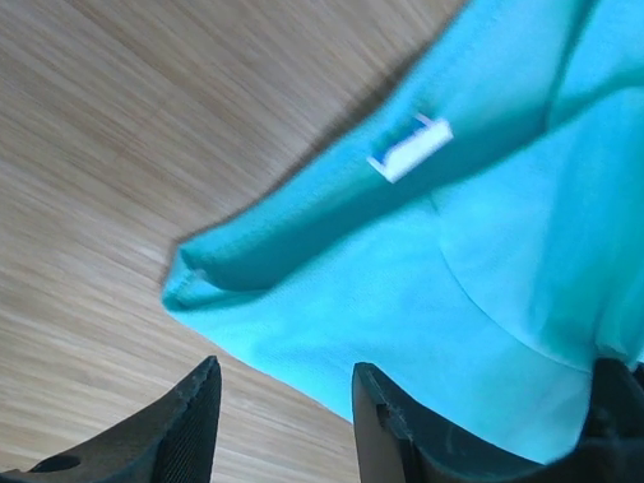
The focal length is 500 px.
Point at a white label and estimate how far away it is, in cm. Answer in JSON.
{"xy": [411, 152], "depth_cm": 16.7}
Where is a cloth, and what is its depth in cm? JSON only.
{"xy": [524, 256], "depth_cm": 22.3}
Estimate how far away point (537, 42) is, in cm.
17.3
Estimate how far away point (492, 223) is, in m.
0.208
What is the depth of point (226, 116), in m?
0.159
